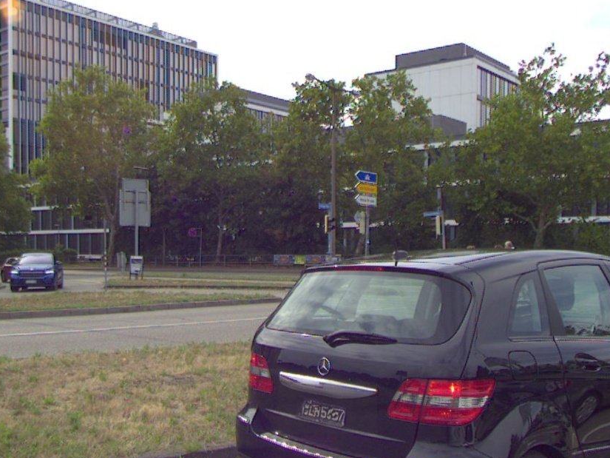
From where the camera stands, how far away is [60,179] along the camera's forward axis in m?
65.9

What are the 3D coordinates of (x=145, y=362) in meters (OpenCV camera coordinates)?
(-1.73, 1.38, 7.69)

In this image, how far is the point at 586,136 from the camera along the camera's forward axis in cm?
4204

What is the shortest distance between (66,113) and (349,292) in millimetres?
60987

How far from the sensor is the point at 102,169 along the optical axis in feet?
206

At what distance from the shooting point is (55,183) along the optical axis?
62.7m

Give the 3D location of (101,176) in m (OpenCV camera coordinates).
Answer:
(-17.88, -4.42, 62.57)

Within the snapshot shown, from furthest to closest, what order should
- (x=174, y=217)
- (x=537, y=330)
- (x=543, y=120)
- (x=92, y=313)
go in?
1. (x=174, y=217)
2. (x=543, y=120)
3. (x=92, y=313)
4. (x=537, y=330)

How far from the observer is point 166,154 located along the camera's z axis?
185 ft

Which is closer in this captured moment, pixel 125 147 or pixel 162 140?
pixel 162 140

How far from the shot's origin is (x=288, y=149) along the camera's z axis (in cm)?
4843

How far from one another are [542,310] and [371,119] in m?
44.2

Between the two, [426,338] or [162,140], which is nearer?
[426,338]

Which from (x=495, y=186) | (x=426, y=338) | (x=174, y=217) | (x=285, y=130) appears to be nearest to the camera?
(x=426, y=338)

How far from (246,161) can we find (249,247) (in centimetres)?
632

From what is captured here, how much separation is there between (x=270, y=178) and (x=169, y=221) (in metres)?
10.0

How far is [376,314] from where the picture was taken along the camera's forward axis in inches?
207

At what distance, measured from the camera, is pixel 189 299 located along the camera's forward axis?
19.8 meters

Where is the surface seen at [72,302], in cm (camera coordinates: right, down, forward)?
(-557, 167, 1685)

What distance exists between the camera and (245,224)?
182ft

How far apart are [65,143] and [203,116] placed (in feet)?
45.8

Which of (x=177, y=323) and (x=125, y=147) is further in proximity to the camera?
(x=125, y=147)

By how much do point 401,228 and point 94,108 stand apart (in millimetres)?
31101
